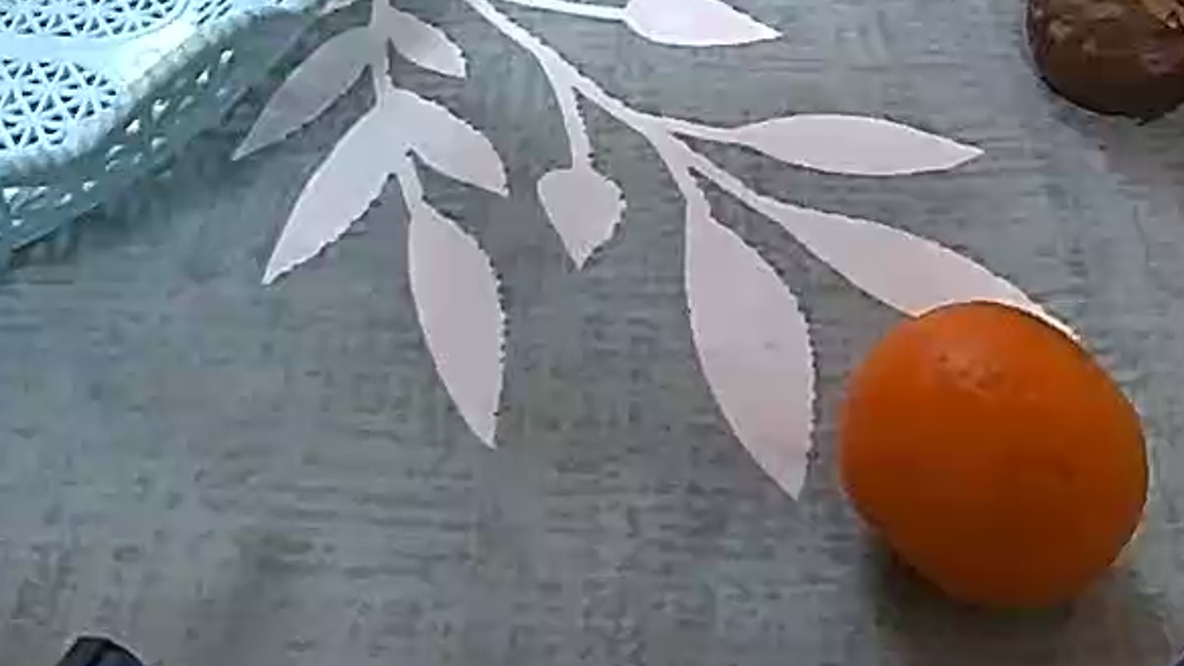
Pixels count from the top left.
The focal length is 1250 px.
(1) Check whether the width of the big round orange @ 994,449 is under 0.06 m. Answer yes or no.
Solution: Yes
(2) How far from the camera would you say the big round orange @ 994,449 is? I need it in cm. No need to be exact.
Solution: Approx. 14 cm
